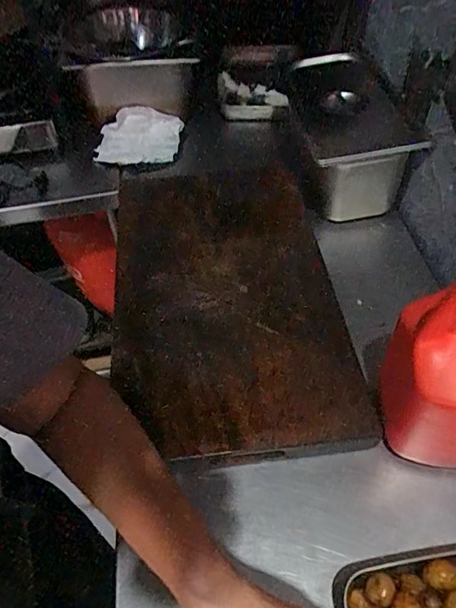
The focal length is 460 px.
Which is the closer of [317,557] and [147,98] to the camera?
[317,557]

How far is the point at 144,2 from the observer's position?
104.7 centimetres

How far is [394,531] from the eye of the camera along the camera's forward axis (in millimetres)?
485

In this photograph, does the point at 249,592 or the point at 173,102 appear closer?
the point at 249,592

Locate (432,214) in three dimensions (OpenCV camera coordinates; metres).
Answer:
(0.314, -0.138, 0.705)

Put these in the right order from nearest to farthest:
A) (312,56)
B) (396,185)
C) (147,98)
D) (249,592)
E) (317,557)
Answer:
(249,592) → (317,557) → (396,185) → (312,56) → (147,98)

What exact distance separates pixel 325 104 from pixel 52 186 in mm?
575

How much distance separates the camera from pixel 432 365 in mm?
410

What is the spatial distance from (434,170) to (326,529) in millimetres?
512

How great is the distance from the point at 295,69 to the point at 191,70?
0.229m

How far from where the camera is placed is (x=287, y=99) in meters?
1.009

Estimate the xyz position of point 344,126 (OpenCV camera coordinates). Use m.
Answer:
(0.228, -0.345, 0.893)

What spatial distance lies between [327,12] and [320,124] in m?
0.281

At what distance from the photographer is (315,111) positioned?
0.944m

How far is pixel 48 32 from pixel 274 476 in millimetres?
998

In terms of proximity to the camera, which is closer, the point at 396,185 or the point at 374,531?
the point at 374,531

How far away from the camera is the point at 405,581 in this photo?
0.417 meters

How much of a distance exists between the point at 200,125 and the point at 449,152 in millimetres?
638

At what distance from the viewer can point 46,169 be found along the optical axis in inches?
36.82

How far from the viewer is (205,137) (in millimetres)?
1120

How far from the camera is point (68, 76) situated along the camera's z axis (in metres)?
0.992

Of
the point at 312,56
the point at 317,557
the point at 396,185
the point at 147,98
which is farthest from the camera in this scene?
the point at 147,98

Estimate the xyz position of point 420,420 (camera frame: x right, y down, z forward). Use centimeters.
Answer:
(18.5, 11.2, 44.1)
